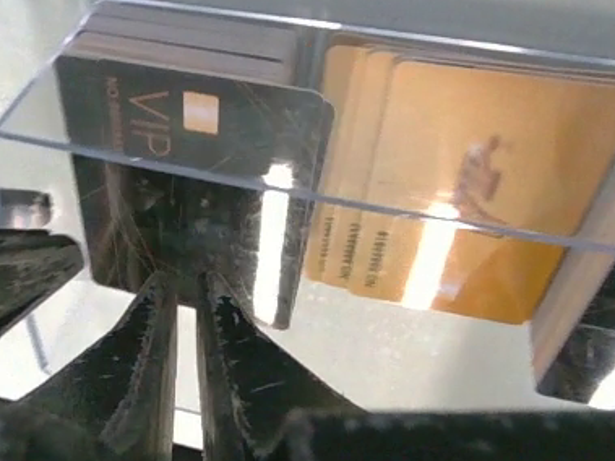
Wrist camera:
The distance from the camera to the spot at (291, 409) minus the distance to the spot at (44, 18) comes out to -4.1 inches.
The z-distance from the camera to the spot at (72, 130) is 5.6 inches.
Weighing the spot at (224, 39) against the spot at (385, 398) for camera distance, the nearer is the spot at (224, 39).
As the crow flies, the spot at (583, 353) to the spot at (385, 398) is 4.2 inches.
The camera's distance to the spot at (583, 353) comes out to 7.8 inches.
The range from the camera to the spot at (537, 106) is 6.8 inches.
